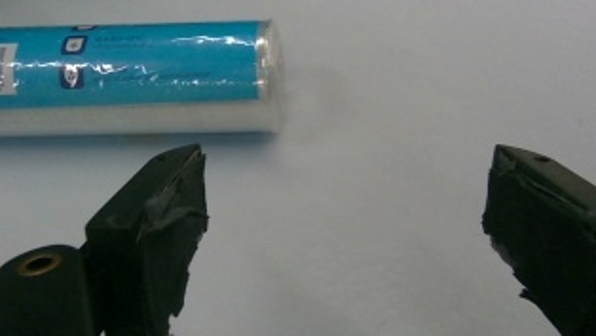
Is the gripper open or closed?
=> Open
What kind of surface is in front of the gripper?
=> It is a plain, pale grey or white surface.
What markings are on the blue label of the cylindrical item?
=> Small square icons and lines of small print
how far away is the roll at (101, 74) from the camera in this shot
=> 19.5 cm
